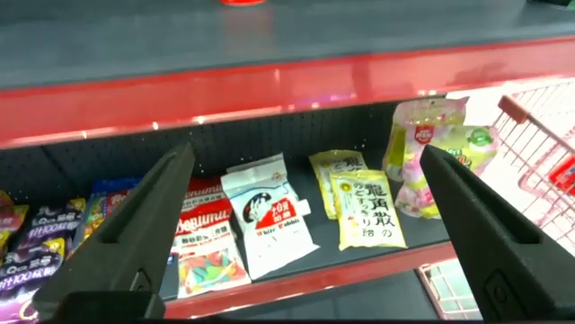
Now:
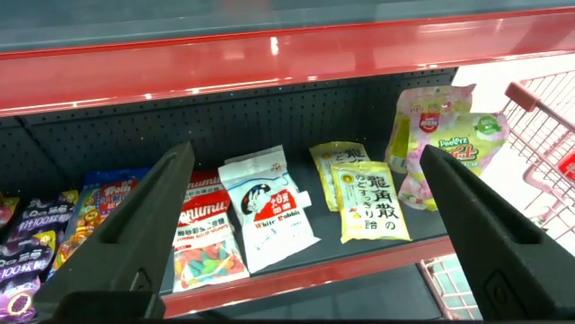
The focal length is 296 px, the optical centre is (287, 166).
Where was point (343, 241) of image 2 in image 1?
[341, 249]
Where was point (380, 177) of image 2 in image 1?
[377, 186]
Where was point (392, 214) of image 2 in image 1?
[388, 222]
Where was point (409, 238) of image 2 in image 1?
[405, 245]
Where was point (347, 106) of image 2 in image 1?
[345, 116]
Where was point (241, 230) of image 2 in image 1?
[243, 238]
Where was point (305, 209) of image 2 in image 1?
[304, 217]
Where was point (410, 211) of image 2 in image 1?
[406, 218]
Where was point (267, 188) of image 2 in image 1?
[268, 197]
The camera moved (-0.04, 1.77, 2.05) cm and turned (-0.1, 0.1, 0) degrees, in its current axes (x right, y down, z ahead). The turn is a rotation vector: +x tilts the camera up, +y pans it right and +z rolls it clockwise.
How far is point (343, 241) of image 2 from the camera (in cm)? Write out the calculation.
Match in image 1: (341, 249)
Lens distortion: small
With the camera's turn undone = (341, 249) rotated by (0.1, -0.1, 0) degrees = (340, 248)
Shift in y = 248 - 241 = 7 px, too small to triangulate
Depth ≈ 55.4 cm
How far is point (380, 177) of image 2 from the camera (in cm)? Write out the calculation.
Match in image 1: (377, 186)
Lens distortion: small
With the camera's turn undone = (377, 186) rotated by (0.1, -0.1, 0) degrees = (376, 185)
Shift in y = 185 - 177 = 8 px, too small to triangulate
Depth ≈ 63.7 cm
